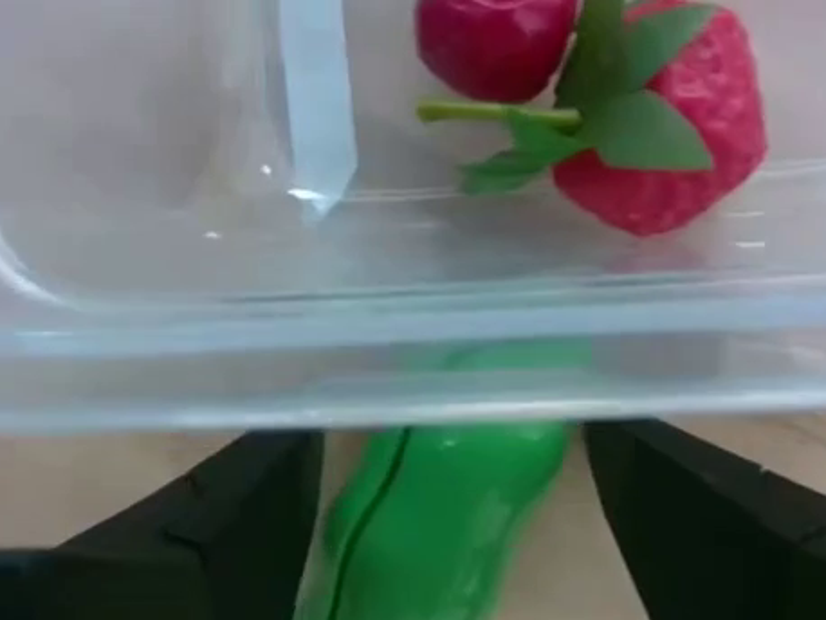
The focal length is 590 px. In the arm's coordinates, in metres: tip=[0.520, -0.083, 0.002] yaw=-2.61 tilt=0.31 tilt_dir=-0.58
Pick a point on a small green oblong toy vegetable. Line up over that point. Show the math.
Small green oblong toy vegetable: at (428, 523)
Spot straight below the gripper: (476, 425)
Error right in the image ≈ -0.007 m
Error up in the image ≈ -0.014 m
Image right, in the arm's axes = (cos(yaw), sin(yaw)) = (cos(-2.61), sin(-2.61)) = (-0.862, -0.507)
Image up, in the arm's axes = (-sin(yaw), cos(yaw)) = (0.507, -0.862)
Move = error right · image right + error up · image up = -0.007 · (-0.862, -0.507) + (-0.014) · (0.507, -0.862) = (-0.001, 0.016) m
Goal = tip + move = (0.520, -0.083) + (-0.001, 0.016) = (0.519, -0.067) m
Distance to move = √((-0.001)² + 0.016²) = 0.016 m
Lined up before the move (within 0.02 m)? 0.016 < 0.02, so yes
